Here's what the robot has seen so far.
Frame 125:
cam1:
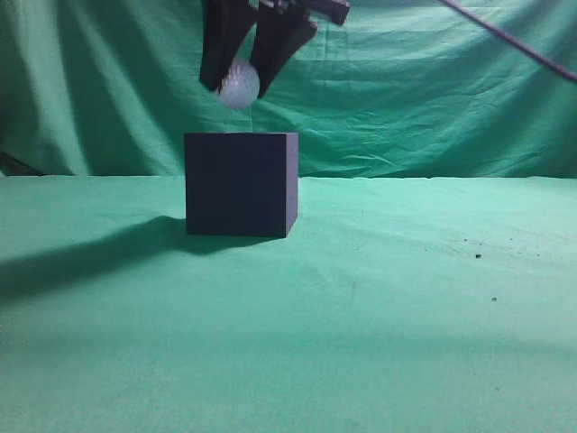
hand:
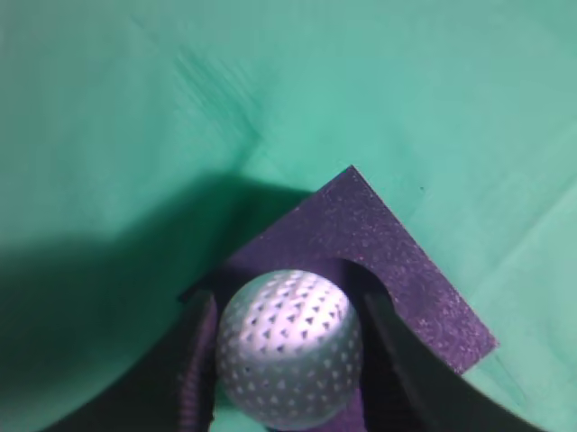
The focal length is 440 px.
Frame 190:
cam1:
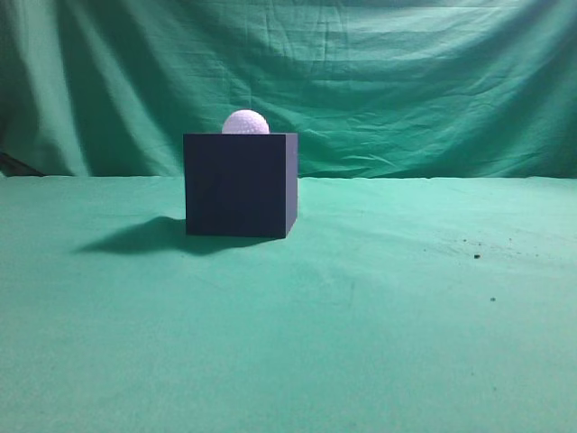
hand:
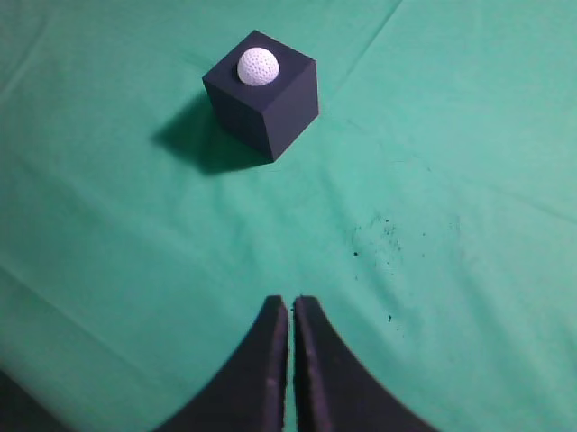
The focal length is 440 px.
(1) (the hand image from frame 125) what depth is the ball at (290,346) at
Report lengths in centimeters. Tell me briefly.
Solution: 10.1 cm, roughly.
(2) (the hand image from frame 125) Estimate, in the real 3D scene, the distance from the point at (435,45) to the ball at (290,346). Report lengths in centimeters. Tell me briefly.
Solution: About 23.2 cm apart.
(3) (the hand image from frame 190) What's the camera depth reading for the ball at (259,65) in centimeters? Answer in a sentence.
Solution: I'd estimate 41.3 cm.
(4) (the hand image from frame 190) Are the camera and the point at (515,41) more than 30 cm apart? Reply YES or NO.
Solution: YES.
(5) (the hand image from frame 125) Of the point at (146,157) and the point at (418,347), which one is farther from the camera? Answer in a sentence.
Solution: The point at (146,157) sits farther back.
